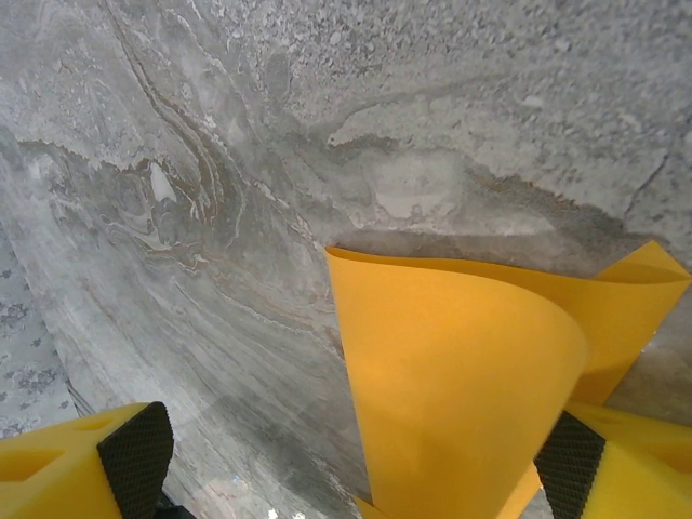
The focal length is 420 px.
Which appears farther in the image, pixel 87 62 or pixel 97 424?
pixel 87 62

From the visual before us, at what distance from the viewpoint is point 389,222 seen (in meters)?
0.10

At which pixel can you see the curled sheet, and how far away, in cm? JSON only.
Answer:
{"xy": [454, 380], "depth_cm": 10.2}

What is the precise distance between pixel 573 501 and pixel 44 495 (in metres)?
0.09

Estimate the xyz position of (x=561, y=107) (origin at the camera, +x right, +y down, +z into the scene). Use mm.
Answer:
(36, -26, 71)

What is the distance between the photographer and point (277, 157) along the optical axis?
12.6 centimetres

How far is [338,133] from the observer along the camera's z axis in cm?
10.6

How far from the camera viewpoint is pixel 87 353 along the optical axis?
1.480 feet

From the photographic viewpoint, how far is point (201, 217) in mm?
171

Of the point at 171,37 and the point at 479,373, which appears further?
the point at 171,37

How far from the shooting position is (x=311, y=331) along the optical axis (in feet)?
0.47

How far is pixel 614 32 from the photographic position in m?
0.06

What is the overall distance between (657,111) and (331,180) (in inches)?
2.84

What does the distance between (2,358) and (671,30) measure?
0.82 metres

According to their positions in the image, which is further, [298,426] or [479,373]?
[298,426]

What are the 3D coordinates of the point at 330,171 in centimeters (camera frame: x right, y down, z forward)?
(-0.5, -2.4, 11.3)

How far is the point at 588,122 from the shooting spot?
0.226ft
